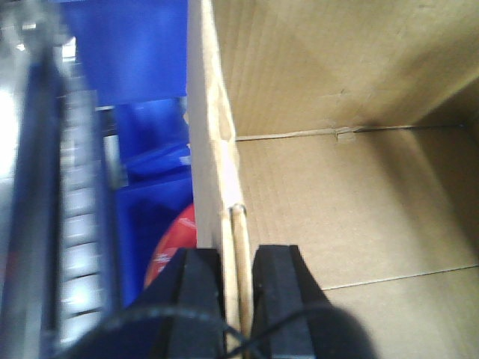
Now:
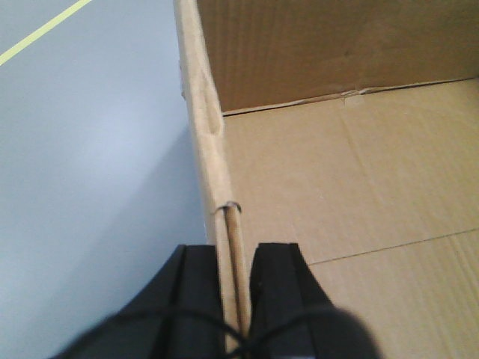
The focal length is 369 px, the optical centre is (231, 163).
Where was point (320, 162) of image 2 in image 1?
[315, 195]
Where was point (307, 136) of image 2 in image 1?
[302, 169]
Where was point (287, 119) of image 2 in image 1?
[282, 152]
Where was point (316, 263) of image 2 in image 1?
hidden
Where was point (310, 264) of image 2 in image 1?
hidden
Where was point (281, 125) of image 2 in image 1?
[277, 157]
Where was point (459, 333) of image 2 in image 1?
out of view
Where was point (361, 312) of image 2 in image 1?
hidden
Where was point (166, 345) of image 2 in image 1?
on the gripper
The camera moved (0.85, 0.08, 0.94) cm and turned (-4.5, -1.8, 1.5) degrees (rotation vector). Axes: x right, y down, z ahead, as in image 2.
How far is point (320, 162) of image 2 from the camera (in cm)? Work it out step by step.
Match in image 1: (315, 195)
Lens distortion: small
With the camera's turn undone = (315, 195) rotated by (4.5, 1.8, -1.5) degrees = (327, 164)
Disparity in x = 327 - 320 = 7 px, too small to triangulate
Depth ≈ 32.6 cm
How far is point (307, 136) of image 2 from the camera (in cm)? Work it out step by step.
Match in image 1: (302, 169)
Lens distortion: small
With the camera's turn undone = (302, 169) rotated by (4.5, 1.8, -1.5) degrees = (314, 138)
Disparity in x = 314 - 307 = 7 px, too small to triangulate
Depth ≈ 33.7 cm
